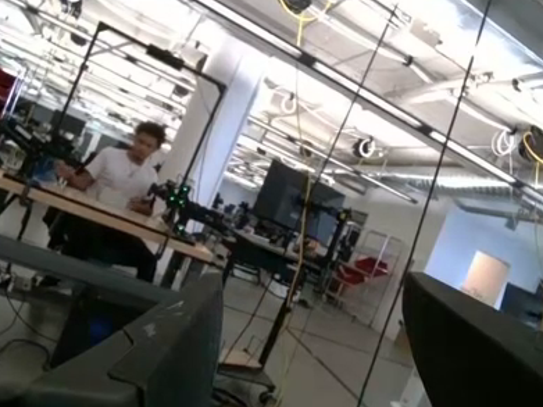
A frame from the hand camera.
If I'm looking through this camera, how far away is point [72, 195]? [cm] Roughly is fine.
224 centimetres

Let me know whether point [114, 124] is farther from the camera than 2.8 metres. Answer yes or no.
yes

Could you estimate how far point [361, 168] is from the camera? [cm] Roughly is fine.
569 centimetres

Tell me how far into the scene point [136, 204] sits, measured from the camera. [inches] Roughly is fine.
104 inches

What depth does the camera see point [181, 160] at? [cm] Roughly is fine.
345 centimetres

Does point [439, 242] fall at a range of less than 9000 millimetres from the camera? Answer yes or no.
yes

